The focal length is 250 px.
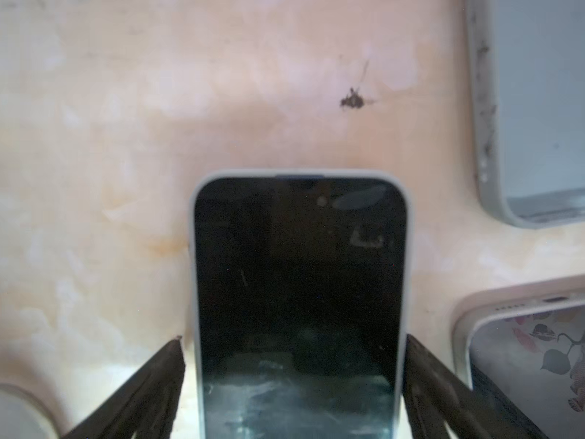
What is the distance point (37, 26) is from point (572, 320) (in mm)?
216

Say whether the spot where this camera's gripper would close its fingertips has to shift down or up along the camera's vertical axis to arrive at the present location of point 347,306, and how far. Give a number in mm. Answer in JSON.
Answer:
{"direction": "up", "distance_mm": 19}

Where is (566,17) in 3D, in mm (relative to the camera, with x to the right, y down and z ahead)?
(89, -61, 78)

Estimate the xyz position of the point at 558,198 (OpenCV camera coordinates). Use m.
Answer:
(0.094, -0.007, 0.088)

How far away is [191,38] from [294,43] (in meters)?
0.04

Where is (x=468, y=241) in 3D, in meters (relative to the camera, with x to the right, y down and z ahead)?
(0.065, 0.007, 0.092)

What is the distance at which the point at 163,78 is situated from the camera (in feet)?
0.28

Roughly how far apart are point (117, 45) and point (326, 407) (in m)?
0.14

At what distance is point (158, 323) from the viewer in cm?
10.2

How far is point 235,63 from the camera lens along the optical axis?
0.08 meters

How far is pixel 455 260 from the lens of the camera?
0.09m

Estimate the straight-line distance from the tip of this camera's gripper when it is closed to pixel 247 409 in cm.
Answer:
2.3

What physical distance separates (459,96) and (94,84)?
5.08 inches

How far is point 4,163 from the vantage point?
0.303 ft

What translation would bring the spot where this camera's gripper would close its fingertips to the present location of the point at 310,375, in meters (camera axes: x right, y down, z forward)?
(0.008, 0.004, -0.009)

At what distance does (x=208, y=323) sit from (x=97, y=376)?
66 mm

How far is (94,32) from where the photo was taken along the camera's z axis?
0.08 m

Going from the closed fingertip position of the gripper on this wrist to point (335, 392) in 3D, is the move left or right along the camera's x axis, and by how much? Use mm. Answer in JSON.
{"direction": "right", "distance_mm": 17}

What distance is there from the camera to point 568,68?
0.08 meters

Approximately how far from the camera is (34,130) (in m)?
0.09

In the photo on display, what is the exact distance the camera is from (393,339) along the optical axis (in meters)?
0.09

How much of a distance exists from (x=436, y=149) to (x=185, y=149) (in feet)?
0.30
